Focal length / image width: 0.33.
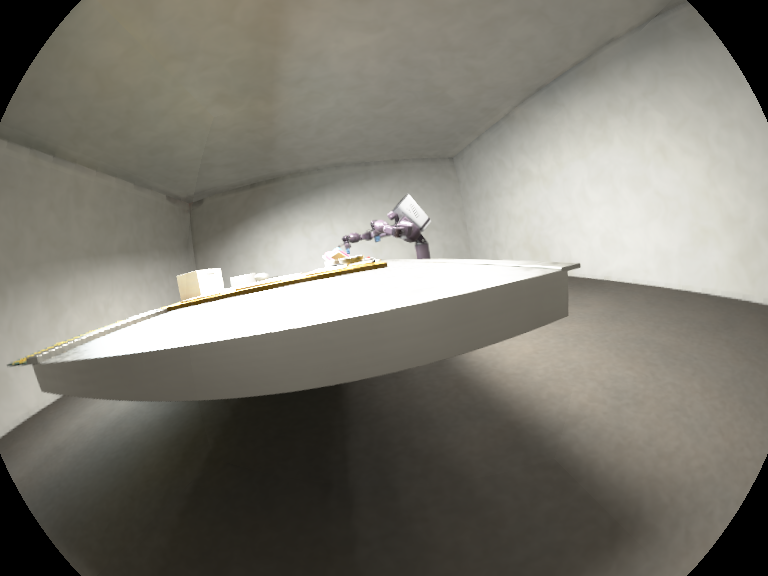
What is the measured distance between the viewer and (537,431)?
77.6 cm

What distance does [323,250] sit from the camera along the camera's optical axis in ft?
19.737

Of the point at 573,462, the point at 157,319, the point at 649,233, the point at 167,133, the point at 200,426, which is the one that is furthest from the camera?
the point at 167,133

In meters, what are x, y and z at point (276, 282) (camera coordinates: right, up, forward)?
(-0.570, 0.029, 1.255)

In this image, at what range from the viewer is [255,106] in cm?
255.6

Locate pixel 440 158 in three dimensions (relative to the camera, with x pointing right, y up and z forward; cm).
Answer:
(156.9, 359.7, 625.4)

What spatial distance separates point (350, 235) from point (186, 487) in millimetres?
2855

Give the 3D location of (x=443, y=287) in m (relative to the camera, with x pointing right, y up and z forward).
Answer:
(0.110, 0.001, 0.456)

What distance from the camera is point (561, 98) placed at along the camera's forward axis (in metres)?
2.383

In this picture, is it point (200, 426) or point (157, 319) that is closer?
point (157, 319)

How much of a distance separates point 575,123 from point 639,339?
127.33 inches

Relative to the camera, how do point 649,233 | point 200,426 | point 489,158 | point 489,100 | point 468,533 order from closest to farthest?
point 468,533, point 200,426, point 649,233, point 489,100, point 489,158

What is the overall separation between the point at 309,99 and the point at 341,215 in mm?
3331

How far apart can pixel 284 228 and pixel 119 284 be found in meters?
4.047

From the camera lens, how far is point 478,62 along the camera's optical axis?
2.234m

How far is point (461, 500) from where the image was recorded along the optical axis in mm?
574

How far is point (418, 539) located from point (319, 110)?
4526 mm

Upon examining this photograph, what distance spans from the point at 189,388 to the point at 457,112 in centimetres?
510.3

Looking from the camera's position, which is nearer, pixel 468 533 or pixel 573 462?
pixel 468 533

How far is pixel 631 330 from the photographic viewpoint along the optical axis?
1211mm

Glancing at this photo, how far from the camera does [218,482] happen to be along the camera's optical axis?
67.3 cm

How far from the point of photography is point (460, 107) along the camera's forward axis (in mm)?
3537

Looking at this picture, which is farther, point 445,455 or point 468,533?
point 445,455
